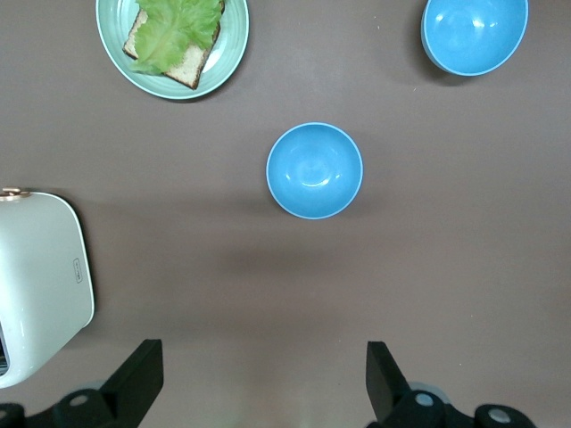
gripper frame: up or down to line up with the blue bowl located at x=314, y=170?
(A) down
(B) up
(B) up
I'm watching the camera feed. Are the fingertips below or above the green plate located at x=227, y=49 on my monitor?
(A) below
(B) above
(A) below
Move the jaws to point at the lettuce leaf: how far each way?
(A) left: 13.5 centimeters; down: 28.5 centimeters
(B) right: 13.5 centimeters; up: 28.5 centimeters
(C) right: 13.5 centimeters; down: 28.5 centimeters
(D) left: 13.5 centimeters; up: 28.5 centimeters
(D) left: 13.5 centimeters; up: 28.5 centimeters
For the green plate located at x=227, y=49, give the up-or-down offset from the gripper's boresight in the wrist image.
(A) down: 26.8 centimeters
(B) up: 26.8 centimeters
(B) up: 26.8 centimeters
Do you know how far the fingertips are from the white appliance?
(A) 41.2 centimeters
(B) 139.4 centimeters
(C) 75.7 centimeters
(A) 41.2 centimeters
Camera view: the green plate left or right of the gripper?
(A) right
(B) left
(B) left
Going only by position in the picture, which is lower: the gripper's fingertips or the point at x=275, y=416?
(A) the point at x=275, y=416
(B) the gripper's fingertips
(A) the point at x=275, y=416
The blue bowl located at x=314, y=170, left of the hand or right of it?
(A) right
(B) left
(A) right
